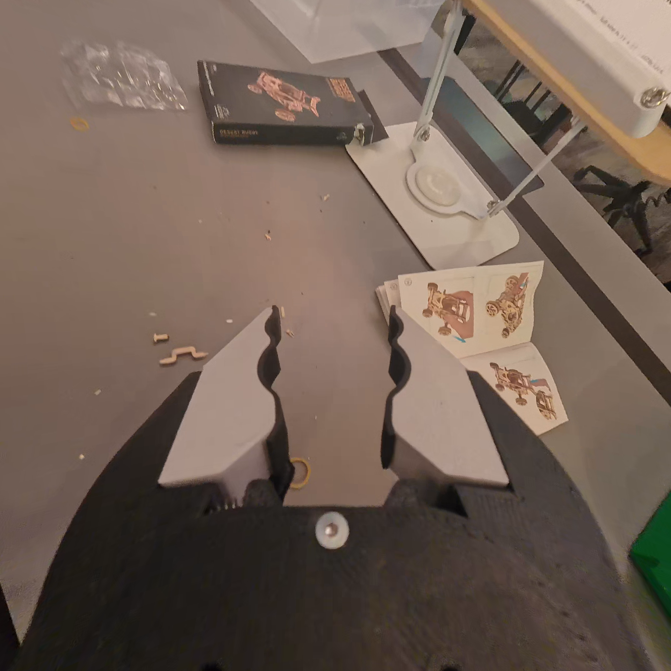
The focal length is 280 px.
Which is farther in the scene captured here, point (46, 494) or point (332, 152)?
point (332, 152)

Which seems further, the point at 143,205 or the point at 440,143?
the point at 440,143

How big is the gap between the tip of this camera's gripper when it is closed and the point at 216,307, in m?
0.13

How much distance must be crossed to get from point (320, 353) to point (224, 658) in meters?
0.21

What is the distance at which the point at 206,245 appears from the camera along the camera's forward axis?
10.00 inches

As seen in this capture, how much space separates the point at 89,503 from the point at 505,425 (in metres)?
0.10

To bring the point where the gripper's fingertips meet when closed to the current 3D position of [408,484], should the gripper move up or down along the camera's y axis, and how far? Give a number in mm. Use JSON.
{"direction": "down", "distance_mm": 47}

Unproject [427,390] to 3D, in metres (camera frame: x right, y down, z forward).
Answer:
(0.027, 0.017, 0.084)

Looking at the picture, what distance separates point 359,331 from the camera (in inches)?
10.43

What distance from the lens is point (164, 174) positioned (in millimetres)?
268

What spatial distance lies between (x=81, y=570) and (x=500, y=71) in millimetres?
3141

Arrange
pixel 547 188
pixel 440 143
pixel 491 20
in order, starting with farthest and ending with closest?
1. pixel 547 188
2. pixel 440 143
3. pixel 491 20

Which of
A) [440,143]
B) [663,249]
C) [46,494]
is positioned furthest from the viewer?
[663,249]

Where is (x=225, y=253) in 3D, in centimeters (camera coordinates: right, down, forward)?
(-10.0, -7.5, 25.7)

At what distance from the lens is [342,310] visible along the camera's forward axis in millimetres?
268

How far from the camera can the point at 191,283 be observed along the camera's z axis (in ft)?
0.78

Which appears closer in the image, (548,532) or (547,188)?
(548,532)

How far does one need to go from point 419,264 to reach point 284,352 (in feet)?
0.60

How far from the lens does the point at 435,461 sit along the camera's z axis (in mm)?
65

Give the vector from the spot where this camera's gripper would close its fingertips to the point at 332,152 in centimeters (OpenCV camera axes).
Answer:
(-0.4, -20.7, 18.8)

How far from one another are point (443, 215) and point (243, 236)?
0.795 ft

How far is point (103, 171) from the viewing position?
0.25 metres

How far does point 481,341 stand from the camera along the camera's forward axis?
0.29 meters

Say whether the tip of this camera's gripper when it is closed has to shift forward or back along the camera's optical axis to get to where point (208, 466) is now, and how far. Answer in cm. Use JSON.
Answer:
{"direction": "back", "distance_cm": 8.9}

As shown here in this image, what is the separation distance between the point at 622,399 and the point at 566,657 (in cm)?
41.4

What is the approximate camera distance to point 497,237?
0.36 meters

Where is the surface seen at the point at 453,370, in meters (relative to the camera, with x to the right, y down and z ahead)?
(0.038, 0.011, 0.091)
